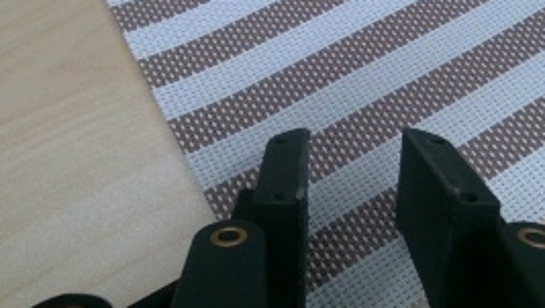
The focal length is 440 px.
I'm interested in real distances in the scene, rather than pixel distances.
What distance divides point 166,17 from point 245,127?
0.05 m

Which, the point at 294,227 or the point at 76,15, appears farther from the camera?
the point at 76,15

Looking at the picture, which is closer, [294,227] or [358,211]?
[294,227]

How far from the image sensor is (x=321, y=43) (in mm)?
129

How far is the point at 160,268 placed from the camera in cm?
11.1

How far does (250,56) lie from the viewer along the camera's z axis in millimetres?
130

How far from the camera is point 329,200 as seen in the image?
0.327 ft

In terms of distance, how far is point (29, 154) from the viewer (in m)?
0.13

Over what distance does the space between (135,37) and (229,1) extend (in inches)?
1.20

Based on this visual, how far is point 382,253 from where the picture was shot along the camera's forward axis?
0.10m

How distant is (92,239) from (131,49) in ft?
0.18

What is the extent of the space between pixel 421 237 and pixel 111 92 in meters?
0.10

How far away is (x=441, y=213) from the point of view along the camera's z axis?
7.0 centimetres

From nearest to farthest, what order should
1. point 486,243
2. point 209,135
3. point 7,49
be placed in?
point 486,243 < point 209,135 < point 7,49

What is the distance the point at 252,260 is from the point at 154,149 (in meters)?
0.07

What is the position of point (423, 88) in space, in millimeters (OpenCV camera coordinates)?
(39, -17, 111)

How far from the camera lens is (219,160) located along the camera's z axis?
0.369 feet

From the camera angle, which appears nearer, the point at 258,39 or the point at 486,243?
the point at 486,243

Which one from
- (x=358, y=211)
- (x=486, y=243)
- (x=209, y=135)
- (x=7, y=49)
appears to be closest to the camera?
(x=486, y=243)

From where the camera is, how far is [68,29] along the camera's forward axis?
142 mm

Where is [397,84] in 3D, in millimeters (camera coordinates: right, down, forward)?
(32, -18, 110)

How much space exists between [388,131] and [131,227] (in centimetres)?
6.8

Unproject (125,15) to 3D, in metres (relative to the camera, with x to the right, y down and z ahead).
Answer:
(-0.045, -0.043, 0.141)
